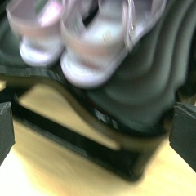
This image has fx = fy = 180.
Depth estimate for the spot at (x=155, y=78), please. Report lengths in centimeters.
Roughly 18.9 cm from the viewpoint.
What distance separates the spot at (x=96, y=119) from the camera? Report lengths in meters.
Approximately 0.162 m.
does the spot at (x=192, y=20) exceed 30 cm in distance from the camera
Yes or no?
No
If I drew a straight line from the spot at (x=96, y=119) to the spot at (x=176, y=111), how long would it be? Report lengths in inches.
Roughly 3.3 in in a straight line.
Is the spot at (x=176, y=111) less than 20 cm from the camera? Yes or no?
Yes
